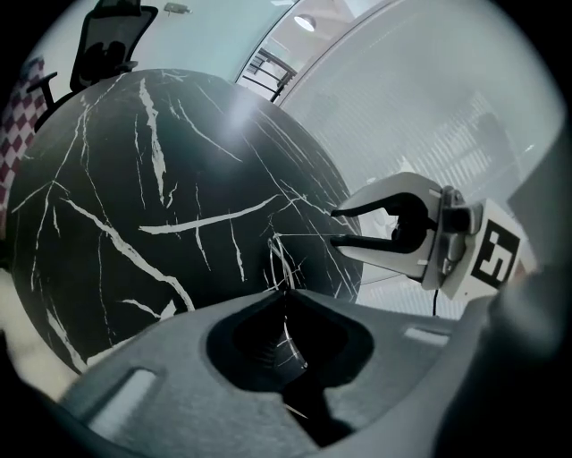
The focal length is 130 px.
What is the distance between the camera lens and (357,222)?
39.2 cm

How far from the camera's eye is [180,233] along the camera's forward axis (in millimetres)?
105

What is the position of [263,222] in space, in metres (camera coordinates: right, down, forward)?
(-0.028, -0.004, 0.169)

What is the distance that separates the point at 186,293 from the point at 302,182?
269 mm

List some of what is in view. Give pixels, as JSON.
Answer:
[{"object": "black marble table", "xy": [135, 180]}]

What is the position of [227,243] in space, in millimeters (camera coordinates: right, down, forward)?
(-58, 18, 129)

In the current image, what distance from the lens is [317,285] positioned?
0.179 m

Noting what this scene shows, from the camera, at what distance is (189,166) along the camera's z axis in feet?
0.440

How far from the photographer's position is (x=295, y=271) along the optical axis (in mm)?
166

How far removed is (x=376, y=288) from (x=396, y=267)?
1.984 feet

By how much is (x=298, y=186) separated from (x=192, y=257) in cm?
21.9

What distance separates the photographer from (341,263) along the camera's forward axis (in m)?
0.240

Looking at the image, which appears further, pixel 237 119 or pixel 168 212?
pixel 237 119

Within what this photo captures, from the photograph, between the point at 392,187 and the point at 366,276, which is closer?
the point at 392,187

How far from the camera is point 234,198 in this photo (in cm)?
15.8

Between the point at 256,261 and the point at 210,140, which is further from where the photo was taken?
the point at 210,140

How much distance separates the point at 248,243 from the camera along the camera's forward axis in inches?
5.69

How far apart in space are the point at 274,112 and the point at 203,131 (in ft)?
1.223
